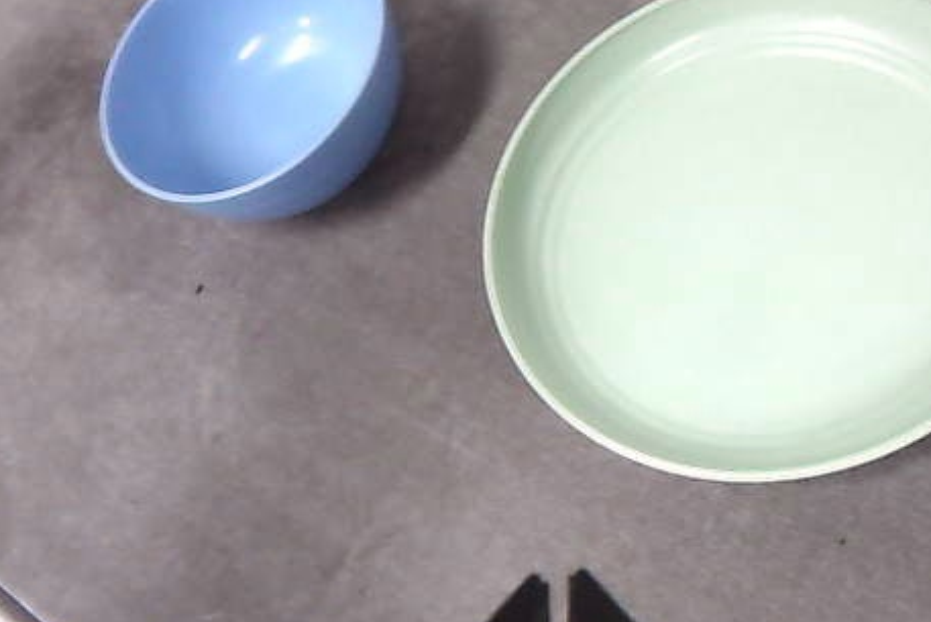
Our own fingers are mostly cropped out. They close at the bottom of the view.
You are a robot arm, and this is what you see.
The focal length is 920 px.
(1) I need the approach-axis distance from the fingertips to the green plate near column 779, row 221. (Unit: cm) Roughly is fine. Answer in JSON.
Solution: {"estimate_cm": 23}
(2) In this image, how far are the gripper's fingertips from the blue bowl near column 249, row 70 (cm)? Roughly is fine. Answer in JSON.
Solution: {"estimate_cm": 38}
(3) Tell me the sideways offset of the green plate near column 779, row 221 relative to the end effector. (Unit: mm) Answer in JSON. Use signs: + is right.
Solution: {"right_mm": 83}
